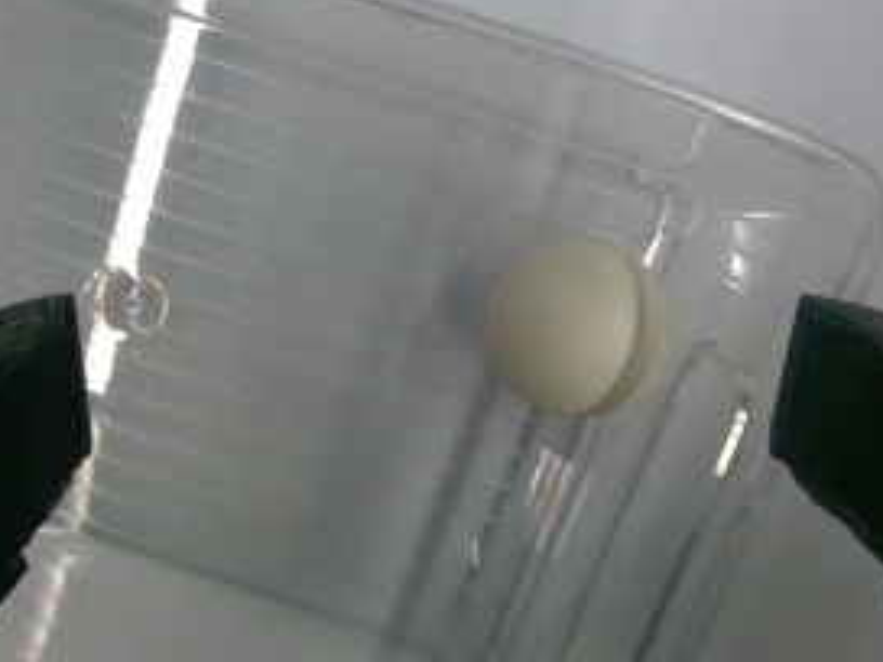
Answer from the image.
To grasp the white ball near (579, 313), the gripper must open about 3.7 centimetres.
